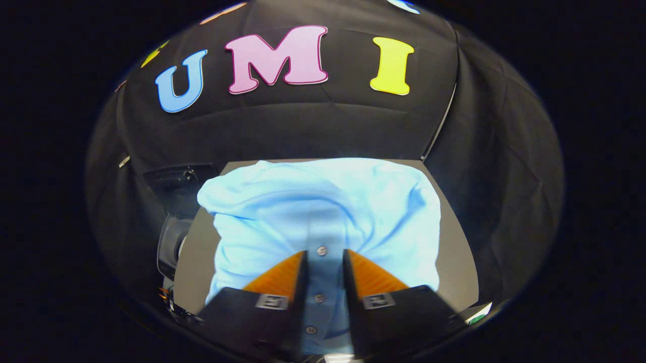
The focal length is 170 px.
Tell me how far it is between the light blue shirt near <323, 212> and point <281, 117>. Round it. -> 20 inches
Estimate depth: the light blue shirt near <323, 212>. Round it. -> 7 inches
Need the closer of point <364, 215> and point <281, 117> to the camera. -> Point <364, 215>
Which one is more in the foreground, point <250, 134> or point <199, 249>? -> Point <199, 249>
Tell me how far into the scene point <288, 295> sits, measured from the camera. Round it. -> 3 inches
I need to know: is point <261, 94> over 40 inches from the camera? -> No
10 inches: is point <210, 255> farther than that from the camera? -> No
